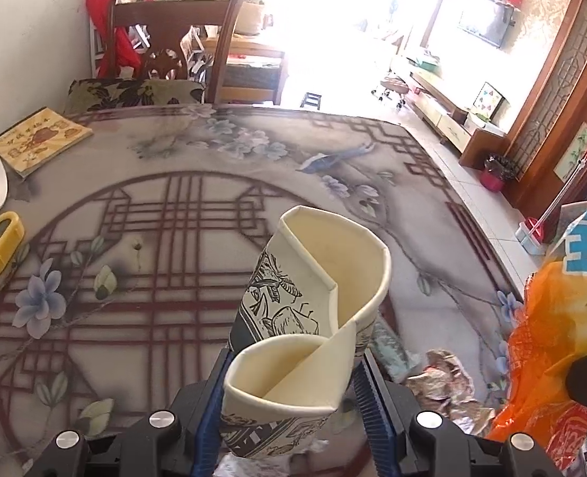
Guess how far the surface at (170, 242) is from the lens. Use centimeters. 33.6 centimeters
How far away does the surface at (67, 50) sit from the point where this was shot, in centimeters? 65.7 centimeters
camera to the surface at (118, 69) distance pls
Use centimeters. 83.7 centimeters
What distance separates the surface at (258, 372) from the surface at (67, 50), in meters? 1.054 meters
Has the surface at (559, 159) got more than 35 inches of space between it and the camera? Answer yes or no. Yes
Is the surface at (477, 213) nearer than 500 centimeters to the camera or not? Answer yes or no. Yes
